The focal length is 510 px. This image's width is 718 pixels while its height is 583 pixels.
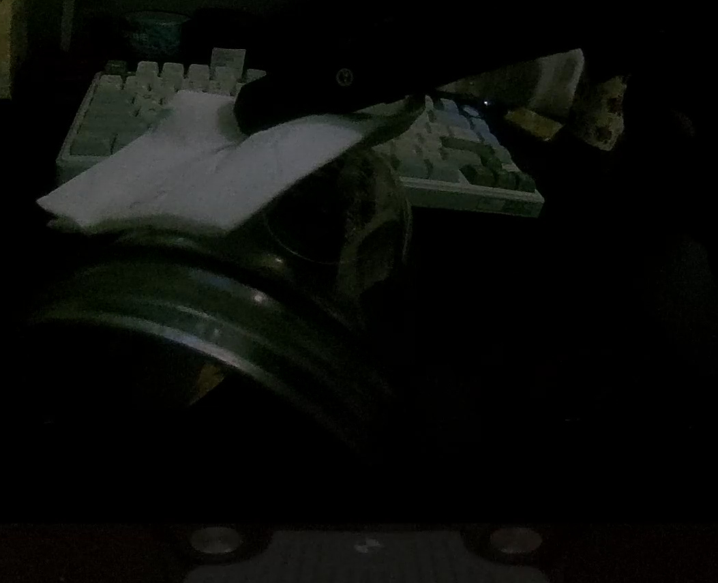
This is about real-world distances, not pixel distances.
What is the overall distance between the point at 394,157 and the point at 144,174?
195mm

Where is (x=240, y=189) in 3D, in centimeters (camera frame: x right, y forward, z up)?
(-2.4, 10.0, 2.0)

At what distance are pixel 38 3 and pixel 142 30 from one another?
0.159 meters

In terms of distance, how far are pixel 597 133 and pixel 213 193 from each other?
52.0 cm

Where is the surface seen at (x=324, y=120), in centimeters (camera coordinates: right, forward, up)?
(-0.7, 10.5, 3.6)

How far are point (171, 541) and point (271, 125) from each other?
0.280 feet

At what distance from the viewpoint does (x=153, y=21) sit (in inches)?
13.11

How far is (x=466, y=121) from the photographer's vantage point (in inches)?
14.51

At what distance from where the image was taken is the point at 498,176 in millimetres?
314

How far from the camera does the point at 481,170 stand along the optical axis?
12.14 inches

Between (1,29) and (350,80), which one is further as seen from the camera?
(1,29)

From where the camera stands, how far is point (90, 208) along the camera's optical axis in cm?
10.5

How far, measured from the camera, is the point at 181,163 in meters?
0.111

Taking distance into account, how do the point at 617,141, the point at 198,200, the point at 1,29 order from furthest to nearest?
the point at 617,141 > the point at 1,29 > the point at 198,200

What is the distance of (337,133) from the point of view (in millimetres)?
105

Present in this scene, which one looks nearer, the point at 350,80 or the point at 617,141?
the point at 350,80

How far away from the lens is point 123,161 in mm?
113

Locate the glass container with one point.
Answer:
[207,315]
